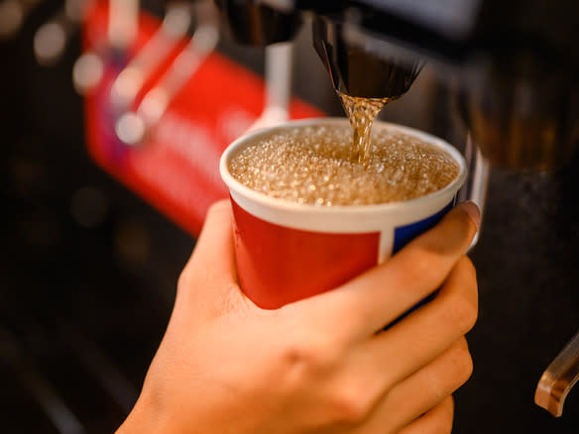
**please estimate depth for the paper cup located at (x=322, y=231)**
Seen from the camera, the paper cup located at (x=322, y=231) lies at a depth of 38.0 centimeters.

